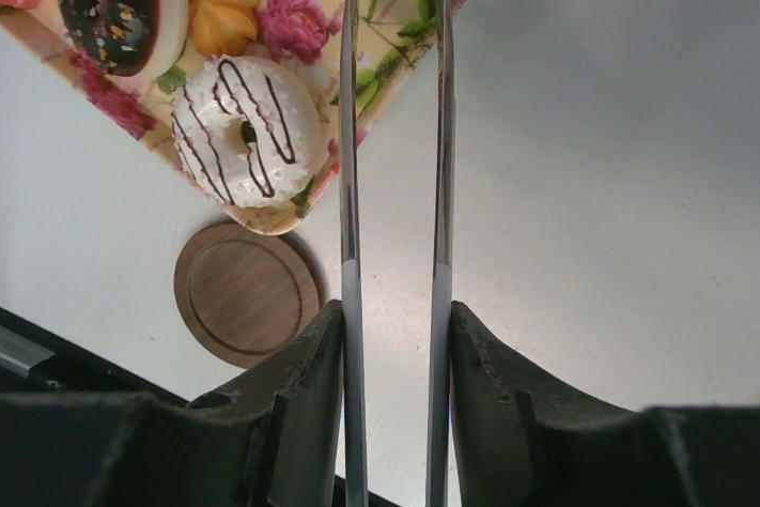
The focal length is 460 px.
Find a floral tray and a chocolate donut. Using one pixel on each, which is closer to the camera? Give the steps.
Floral tray: at (300, 27), depth ≈ 21.3 cm
Chocolate donut: at (127, 32), depth ≈ 18.7 cm
Depths: 18.7 < 21.3
Closer to the camera: chocolate donut
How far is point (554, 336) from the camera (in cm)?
23.9
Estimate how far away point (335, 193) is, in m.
0.237
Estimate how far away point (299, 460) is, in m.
0.069
